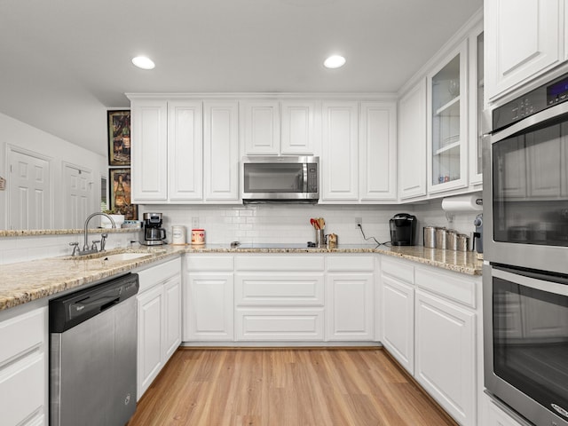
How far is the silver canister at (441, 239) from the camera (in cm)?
267.8
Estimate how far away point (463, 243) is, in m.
2.484
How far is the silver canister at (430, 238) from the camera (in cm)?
282.4
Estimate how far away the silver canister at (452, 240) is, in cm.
258.3
